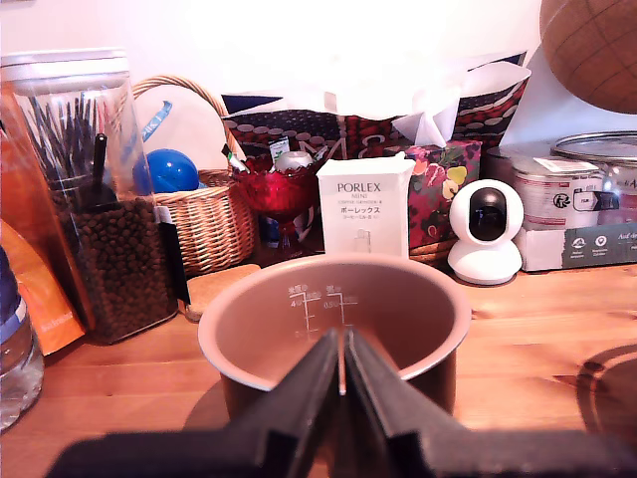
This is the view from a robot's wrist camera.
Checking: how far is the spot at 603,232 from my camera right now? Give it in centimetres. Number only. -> 47.0
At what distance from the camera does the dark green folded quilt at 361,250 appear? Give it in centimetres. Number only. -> dark green folded quilt not found
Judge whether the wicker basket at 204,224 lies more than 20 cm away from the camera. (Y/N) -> Y
